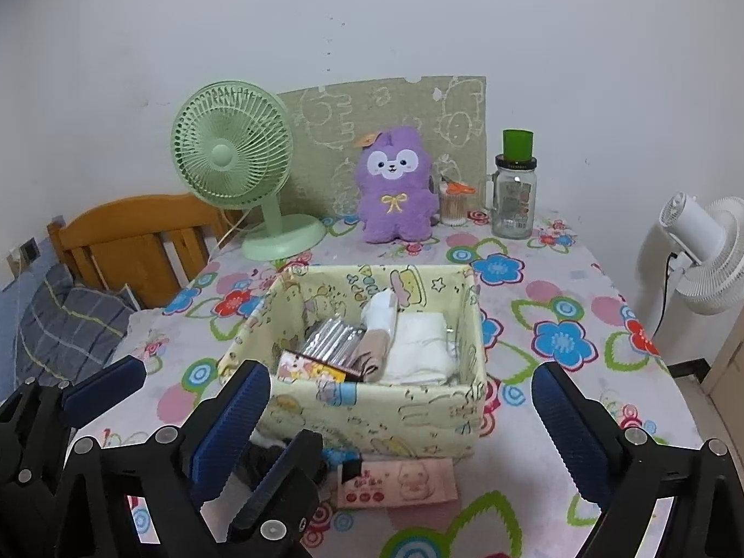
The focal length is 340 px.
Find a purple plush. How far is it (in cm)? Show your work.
Location: (397, 187)
Endpoints: (358, 186), (430, 182)
Apparent span = sqrt((430 - 358)^2 + (186 - 182)^2) = 72 px
True span: about 12.8 cm
Distance from the camera = focal length * true span / apparent span = 340 * 12.8 / 72 = 60.4 cm
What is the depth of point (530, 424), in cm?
26.3
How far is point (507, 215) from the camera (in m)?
0.539
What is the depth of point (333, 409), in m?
0.213
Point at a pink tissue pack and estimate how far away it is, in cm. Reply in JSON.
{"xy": [397, 483], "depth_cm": 22.1}
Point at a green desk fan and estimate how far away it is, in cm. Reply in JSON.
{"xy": [233, 159], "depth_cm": 43.1}
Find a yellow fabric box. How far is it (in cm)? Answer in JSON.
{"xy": [381, 415], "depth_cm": 21.0}
